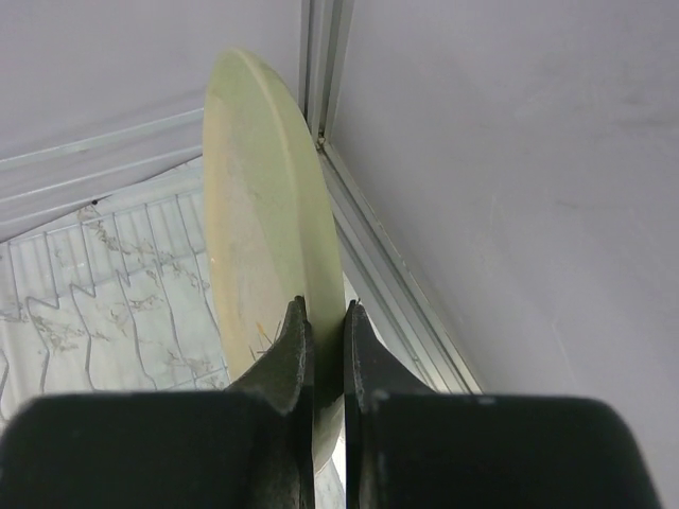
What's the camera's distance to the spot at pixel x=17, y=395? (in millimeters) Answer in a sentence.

The spot at pixel x=17, y=395 sits about 357 millimetres away.

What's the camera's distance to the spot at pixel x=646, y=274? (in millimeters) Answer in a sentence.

The spot at pixel x=646, y=274 sits about 191 millimetres away.

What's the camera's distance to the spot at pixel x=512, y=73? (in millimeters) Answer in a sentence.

The spot at pixel x=512, y=73 sits about 205 millimetres away.

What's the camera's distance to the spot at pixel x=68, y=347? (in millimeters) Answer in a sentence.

The spot at pixel x=68, y=347 sits about 371 millimetres away.

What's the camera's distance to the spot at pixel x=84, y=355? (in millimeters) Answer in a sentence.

The spot at pixel x=84, y=355 sits about 371 millimetres away.

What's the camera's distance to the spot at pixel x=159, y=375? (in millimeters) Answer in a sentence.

The spot at pixel x=159, y=375 sits about 374 millimetres away.

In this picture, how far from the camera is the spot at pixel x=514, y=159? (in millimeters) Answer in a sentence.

The spot at pixel x=514, y=159 sits about 232 millimetres away.

